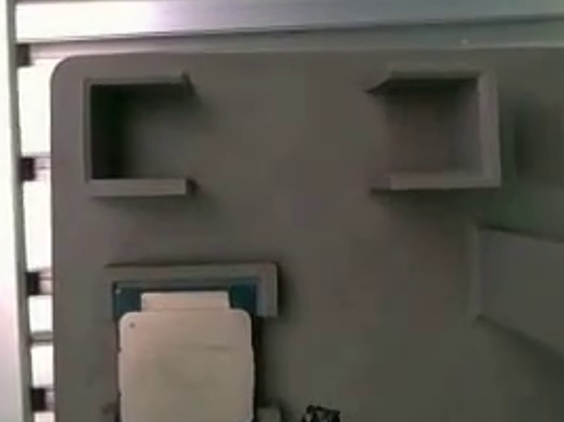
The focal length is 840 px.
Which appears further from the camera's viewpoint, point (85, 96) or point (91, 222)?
point (91, 222)

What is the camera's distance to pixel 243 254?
0.29m

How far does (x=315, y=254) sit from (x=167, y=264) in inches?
1.99

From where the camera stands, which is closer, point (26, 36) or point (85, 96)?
point (85, 96)

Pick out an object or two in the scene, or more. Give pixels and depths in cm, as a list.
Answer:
- cpu (182, 368): 27.2 cm

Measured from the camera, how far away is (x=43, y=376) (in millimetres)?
291

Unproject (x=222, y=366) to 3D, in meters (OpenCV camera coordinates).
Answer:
(-0.019, 0.049, 0.274)

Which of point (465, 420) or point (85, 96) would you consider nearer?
point (85, 96)

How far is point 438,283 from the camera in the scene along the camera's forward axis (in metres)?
0.29

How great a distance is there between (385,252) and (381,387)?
46 millimetres

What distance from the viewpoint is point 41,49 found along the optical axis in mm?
288

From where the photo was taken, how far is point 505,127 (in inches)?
11.56

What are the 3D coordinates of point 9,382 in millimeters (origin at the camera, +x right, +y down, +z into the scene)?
(-94, 59, 291)

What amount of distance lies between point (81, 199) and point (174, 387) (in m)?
0.07

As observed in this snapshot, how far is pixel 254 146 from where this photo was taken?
11.29 inches

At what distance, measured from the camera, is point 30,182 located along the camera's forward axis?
0.945 ft

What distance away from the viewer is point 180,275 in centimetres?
27.6

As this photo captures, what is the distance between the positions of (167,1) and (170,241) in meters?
0.08
